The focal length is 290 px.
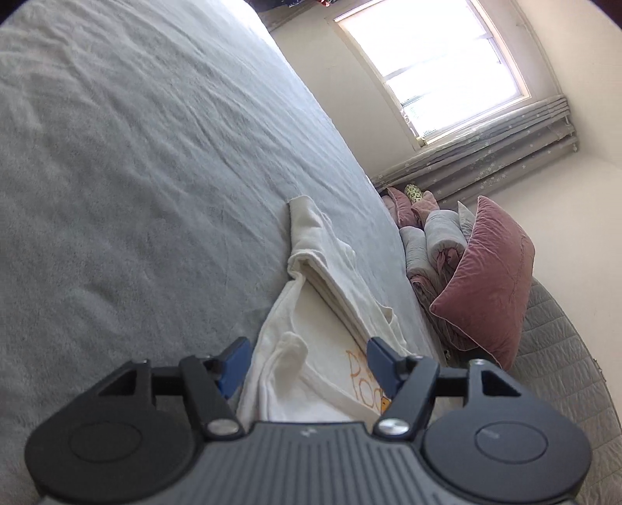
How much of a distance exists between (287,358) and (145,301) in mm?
95

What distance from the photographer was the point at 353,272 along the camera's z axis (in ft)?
1.277

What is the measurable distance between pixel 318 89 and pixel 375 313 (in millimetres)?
2347

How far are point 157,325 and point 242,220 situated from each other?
132 millimetres

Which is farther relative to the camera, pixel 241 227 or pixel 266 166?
pixel 266 166

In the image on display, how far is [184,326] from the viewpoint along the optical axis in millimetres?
138

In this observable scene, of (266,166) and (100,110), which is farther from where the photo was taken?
(266,166)

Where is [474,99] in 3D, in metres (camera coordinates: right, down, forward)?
(1.568, -1.651, 2.056)

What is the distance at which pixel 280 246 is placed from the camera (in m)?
0.275

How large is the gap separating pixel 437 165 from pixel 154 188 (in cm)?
248.9

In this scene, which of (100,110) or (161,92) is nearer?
(100,110)

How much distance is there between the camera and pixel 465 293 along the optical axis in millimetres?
894

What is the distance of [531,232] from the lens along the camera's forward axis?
5.437ft

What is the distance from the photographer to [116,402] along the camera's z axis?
63mm

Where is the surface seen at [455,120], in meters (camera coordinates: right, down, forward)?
(1.377, -1.438, 2.208)

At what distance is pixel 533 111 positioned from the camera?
5.614ft

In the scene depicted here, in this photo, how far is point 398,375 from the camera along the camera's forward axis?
0.107 m

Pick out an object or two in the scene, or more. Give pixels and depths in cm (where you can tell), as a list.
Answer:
- grey bed cover [136,175]: 14.5 cm
- window [431,66]
- pink cushion [490,283]: 88.2 cm
- cream-white garment [323,310]: 28.9 cm
